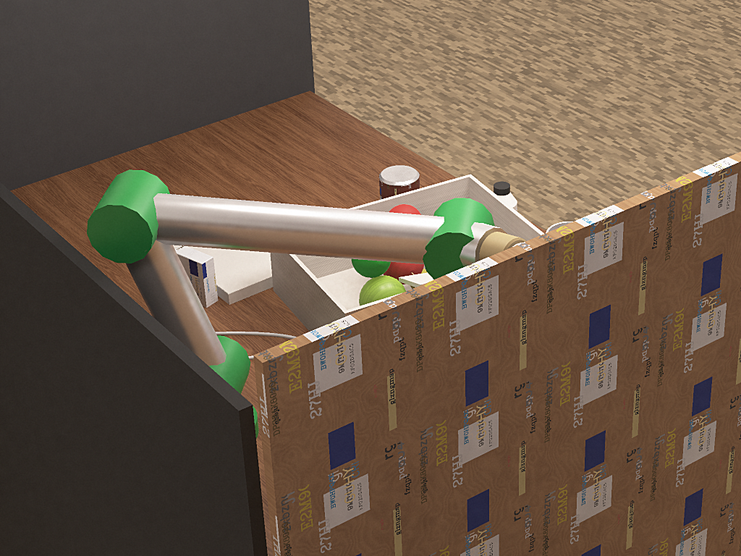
the box at (x=200, y=274) behind the point at (x=194, y=395) (depth) (feet): 2
range delta the point at (x=730, y=94) minus the point at (x=187, y=253) (feet): 7
the point at (x=108, y=251) depth value (feet): 8
the point at (x=549, y=163)/the point at (x=48, y=67) closer to camera: point at (x=48, y=67)
the point at (x=208, y=250) distance to camera (feet): 10
